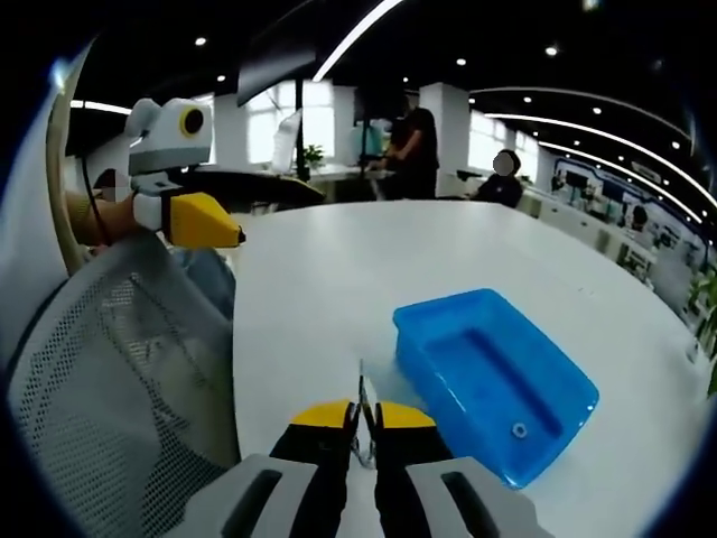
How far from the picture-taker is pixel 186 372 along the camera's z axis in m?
0.163

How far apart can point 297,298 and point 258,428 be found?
0.180 meters

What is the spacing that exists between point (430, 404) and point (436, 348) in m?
0.074

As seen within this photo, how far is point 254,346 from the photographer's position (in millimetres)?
224

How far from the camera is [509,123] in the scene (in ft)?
12.664

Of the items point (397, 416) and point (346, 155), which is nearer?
point (397, 416)

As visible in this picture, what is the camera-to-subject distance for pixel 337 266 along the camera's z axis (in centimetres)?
38.1

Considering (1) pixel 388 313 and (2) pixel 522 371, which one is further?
(1) pixel 388 313

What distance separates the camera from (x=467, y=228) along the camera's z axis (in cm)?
59.2

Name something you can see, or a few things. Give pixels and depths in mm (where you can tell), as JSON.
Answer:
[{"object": "table", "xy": [304, 290], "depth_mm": 317}, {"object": "blue container", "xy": [471, 359], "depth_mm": 212}, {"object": "tweezers", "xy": [361, 387]}]

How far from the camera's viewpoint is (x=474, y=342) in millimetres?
229

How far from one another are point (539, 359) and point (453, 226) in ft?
1.614

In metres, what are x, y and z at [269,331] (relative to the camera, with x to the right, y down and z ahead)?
(-0.102, 0.049, 0.247)

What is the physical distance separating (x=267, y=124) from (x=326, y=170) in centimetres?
221.4

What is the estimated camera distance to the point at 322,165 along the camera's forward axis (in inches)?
112.36

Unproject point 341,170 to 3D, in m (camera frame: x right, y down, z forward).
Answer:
(-0.192, -1.102, 2.047)

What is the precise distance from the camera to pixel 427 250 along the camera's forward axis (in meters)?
0.443

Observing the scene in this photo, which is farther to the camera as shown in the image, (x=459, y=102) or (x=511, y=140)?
(x=511, y=140)
